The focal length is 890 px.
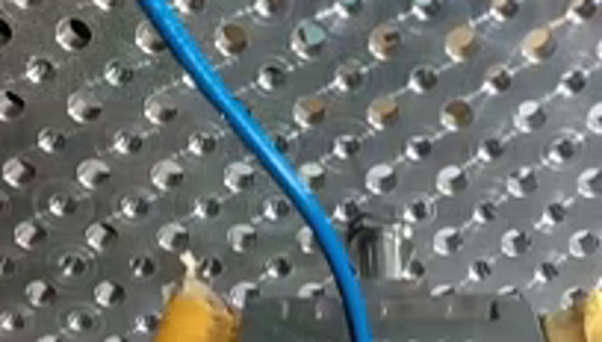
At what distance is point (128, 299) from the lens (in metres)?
0.272

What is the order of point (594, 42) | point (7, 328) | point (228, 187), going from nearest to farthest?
1. point (594, 42)
2. point (228, 187)
3. point (7, 328)

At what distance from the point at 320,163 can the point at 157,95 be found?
0.047m

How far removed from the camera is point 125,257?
265mm

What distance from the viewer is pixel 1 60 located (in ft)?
0.790

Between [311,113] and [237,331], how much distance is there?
128 millimetres

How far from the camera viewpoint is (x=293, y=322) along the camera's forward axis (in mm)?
121

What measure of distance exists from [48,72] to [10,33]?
0.013m

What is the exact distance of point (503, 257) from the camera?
0.258 meters

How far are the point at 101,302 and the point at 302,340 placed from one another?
0.548 ft

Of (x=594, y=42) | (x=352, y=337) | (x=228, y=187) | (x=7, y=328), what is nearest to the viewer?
(x=352, y=337)

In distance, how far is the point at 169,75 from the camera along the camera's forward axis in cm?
24.0

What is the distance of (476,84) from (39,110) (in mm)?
117

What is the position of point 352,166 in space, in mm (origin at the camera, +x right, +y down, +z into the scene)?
(14, -1, 248)

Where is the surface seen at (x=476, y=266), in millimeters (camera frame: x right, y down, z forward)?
(53, 29, 264)

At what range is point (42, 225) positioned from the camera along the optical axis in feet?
0.861

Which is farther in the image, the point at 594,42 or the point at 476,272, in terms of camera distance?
the point at 476,272

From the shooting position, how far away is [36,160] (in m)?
0.253

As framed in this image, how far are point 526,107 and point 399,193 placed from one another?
1.69 inches

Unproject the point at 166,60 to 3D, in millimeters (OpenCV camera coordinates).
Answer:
(-35, -29, 238)

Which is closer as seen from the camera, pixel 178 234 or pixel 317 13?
pixel 317 13

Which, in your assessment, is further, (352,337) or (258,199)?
(258,199)

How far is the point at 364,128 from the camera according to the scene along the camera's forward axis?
0.243 metres
